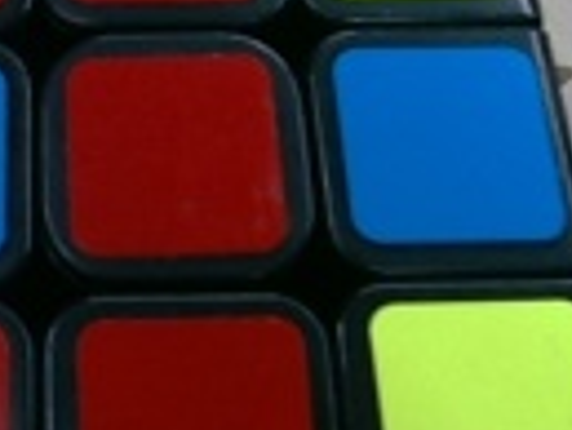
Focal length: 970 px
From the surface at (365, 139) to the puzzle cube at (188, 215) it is 1.2 centimeters.
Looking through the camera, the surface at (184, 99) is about 6.2 centimeters away.
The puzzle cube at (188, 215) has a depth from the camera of 6.0 centimeters.
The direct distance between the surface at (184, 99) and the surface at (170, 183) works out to 0.6 centimeters.
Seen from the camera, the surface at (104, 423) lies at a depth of 5.6 centimeters.
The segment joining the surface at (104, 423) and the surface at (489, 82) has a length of 3.3 centimeters.
